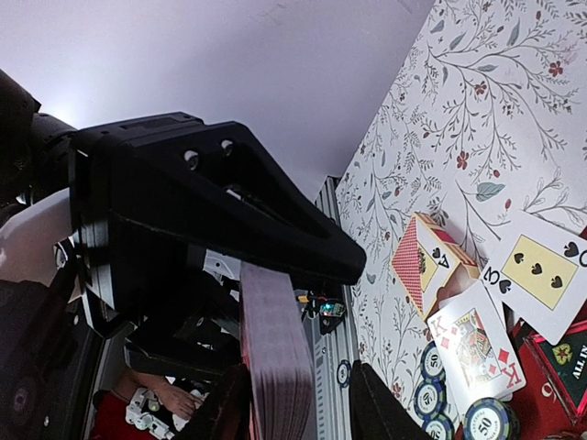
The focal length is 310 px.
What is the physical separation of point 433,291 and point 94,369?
468.2 centimetres

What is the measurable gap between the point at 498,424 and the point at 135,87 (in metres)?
0.666

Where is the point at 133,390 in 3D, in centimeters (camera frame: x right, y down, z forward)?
(-54.8, 58.5, 85.1)

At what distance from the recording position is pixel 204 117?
55.3 centimetres

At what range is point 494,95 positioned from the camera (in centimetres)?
23.0

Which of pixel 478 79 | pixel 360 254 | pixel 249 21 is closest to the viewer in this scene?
pixel 360 254

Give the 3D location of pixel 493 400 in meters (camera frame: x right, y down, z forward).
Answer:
(0.126, 0.116, 0.148)

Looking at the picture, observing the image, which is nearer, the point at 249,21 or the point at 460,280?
the point at 460,280

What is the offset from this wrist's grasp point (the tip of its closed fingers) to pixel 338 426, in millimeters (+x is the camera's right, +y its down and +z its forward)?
(58, 230, 263)

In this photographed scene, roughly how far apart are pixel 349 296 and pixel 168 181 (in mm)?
391

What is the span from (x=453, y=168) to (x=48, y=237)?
314mm

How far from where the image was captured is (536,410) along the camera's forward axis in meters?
0.129

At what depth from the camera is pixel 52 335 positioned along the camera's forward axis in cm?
6.6

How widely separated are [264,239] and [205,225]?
0.017 metres

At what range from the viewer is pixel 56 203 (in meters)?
0.088

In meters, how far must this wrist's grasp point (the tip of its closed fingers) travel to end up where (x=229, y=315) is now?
0.068

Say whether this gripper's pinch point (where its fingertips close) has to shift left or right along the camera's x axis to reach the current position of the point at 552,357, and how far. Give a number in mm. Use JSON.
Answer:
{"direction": "right", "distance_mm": 153}

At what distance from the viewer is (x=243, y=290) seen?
0.079 meters

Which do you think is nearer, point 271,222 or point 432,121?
point 271,222

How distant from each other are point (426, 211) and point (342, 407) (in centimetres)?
27.7

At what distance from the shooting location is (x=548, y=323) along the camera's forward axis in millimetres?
137

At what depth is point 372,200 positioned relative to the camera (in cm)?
43.5

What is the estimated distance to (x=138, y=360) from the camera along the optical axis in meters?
0.115

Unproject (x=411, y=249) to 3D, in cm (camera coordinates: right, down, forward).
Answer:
(11.1, 3.0, 28.5)

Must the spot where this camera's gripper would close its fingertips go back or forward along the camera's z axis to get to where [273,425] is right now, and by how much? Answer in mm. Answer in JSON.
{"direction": "back", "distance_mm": 29}

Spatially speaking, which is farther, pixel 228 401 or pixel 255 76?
pixel 255 76

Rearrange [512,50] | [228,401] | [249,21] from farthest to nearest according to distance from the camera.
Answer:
1. [249,21]
2. [512,50]
3. [228,401]
